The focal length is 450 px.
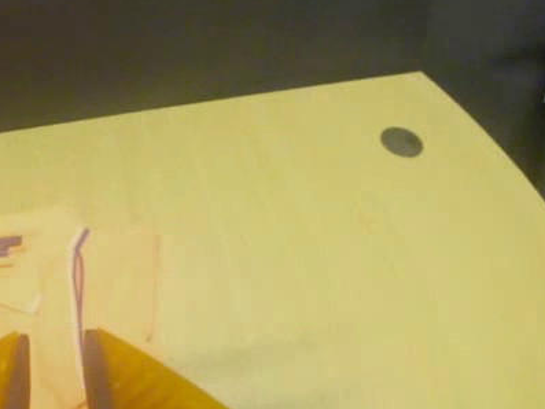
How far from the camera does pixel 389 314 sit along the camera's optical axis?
1.204 feet

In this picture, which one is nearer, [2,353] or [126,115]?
[2,353]

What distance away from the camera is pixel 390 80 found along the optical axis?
638mm

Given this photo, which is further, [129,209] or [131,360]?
[129,209]

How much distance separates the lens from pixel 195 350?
32.3cm

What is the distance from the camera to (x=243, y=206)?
1.439 feet

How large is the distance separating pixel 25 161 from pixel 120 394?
0.434m

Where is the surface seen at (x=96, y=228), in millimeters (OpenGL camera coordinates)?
(-165, -28, -394)

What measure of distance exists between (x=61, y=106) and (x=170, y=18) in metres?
0.190

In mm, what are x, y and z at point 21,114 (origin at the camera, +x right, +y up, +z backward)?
(-313, 129, -477)

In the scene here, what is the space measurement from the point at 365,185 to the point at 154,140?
25.1cm

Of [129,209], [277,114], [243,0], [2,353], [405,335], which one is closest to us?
[2,353]

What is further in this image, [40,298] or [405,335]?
[405,335]

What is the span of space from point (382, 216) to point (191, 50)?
0.310 m

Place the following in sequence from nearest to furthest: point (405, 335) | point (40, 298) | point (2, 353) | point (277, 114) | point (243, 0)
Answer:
1. point (2, 353)
2. point (40, 298)
3. point (405, 335)
4. point (243, 0)
5. point (277, 114)

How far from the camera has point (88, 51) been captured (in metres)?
0.451

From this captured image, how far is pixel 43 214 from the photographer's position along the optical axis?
1.263ft

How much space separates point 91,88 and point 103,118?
1.99 inches

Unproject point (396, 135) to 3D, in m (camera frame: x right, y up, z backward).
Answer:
(0.163, 0.088, -0.543)

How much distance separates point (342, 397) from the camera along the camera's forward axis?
0.311 m

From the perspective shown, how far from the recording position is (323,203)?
452 mm

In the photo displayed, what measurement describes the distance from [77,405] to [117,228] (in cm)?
19.7

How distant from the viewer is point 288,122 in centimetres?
54.6
